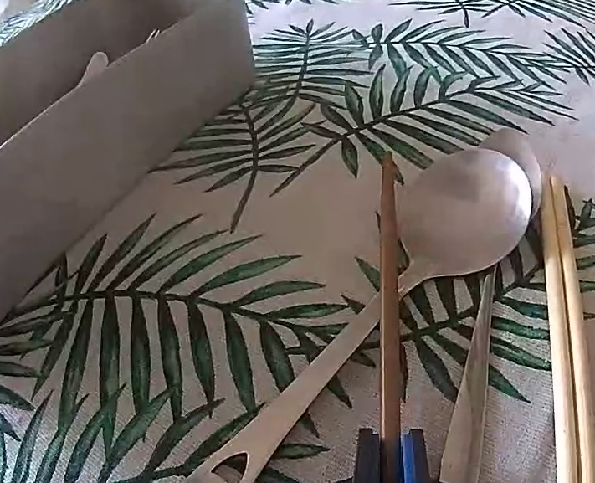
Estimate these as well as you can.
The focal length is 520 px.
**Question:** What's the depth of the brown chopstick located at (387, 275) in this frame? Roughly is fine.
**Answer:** approximately 15 centimeters

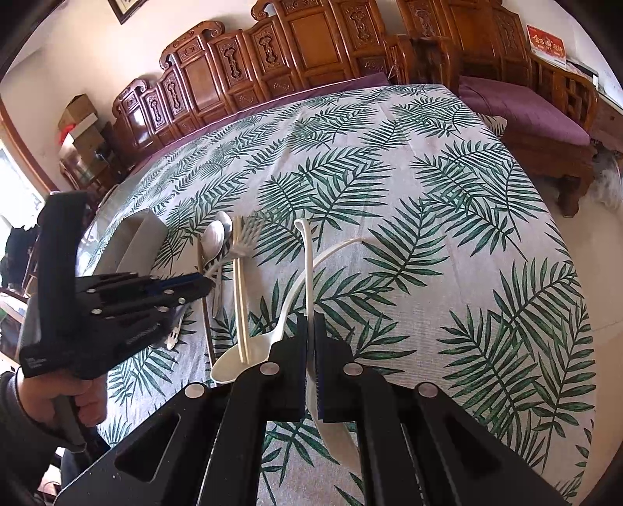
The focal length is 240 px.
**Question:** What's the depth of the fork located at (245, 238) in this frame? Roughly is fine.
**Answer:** approximately 27 centimeters

